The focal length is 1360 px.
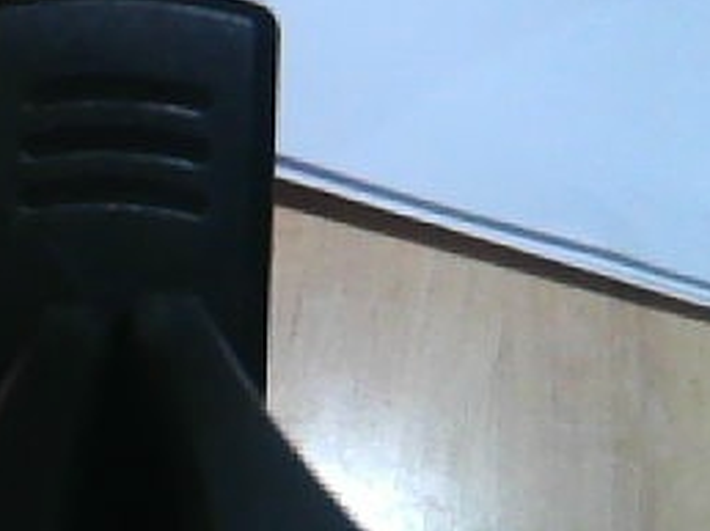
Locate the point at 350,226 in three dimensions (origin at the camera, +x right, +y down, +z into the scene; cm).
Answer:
(-0.1, -0.6, 22.0)

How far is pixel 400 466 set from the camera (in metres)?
0.213

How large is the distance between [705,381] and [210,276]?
0.110 metres

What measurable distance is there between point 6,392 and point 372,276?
0.124 meters

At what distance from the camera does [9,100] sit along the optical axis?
12.9 cm

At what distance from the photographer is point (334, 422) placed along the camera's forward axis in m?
0.213

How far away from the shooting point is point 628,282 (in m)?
0.224

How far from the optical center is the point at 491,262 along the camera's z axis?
22.2 cm

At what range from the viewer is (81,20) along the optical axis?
0.423 ft

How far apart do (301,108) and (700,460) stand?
78mm

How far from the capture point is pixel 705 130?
231 millimetres

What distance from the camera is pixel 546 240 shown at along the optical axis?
0.732ft

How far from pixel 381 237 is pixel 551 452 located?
0.039m

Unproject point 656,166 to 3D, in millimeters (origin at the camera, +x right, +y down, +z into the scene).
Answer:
(47, -16, 229)

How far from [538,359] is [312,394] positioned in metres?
0.035

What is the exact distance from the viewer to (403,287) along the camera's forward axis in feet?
0.720

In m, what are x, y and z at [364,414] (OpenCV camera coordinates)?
(0.001, 0.022, 0.214)
